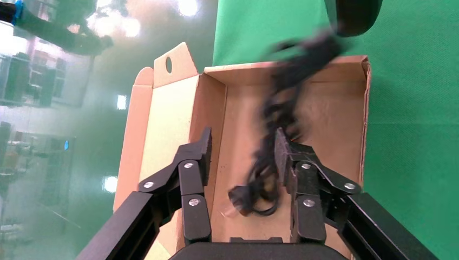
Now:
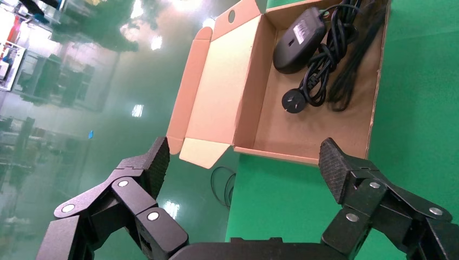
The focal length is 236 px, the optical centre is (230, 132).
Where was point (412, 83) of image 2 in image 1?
[405, 195]
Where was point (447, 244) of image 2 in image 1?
on the gripper
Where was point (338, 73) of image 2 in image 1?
hidden
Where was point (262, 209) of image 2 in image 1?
out of view
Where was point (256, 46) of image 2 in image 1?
[198, 120]
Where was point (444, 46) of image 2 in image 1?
[449, 147]
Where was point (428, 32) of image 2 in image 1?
[426, 120]
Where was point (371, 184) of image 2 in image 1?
on the gripper
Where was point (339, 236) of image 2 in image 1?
on the gripper
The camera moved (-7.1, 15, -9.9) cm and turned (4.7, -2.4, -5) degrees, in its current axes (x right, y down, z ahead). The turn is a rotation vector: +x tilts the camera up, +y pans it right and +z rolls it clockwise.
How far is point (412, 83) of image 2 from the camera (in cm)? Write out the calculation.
Match in image 1: (405, 195)
Lens distortion: small
Without the rotation = (405, 195) rotated by (-4.7, 2.4, 5) degrees = (419, 235)
Parallax in y = 235 - 83 = 152 px
Pixels from centre = 235 - 132 = 103 px
Depth = (focal length * move down - pixels from centre * move ahead) / parallax = (236 * 15 - 103 * (-9.9)) / 152 = (3540 - (-1019.7)) / 152 = 4559.7 / 152 = 30.0 cm
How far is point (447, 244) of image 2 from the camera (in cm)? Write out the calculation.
Match in image 1: it moves with the camera, so can't triangulate
Depth ~ 7.9 cm
